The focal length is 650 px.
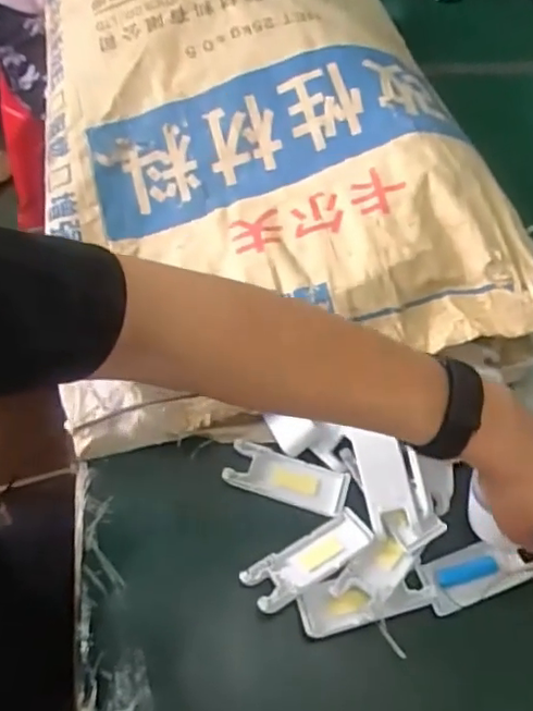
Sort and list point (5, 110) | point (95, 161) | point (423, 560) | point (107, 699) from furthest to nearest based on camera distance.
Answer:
1. point (5, 110)
2. point (95, 161)
3. point (423, 560)
4. point (107, 699)

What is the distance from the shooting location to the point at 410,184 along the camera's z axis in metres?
0.61

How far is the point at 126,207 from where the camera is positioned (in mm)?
707

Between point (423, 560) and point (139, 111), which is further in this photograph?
point (139, 111)

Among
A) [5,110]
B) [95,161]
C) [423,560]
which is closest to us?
[423,560]

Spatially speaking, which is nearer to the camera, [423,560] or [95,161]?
[423,560]

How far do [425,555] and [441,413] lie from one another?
0.19 meters

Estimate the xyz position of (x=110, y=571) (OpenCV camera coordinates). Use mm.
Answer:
(-124, 170, 535)

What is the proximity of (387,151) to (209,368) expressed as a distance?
13.87 inches

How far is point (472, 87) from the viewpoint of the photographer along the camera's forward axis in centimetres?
95.7

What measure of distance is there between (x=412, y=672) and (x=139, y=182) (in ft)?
1.78

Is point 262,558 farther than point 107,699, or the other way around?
point 262,558

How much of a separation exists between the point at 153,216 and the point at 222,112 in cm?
14.0

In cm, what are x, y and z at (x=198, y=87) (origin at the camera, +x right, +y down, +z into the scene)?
(-8.0, -31.5, 74.3)

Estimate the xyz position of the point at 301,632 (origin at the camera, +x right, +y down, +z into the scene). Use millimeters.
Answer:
(28, 212, 518)

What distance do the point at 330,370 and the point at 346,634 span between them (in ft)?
0.82

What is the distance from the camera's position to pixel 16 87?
1341 mm

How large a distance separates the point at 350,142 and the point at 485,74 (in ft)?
1.47

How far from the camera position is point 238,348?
1.241ft

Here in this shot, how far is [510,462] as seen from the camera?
16.31 inches

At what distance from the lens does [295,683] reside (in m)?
0.50

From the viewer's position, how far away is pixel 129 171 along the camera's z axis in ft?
2.37

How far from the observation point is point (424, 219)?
59.4 cm
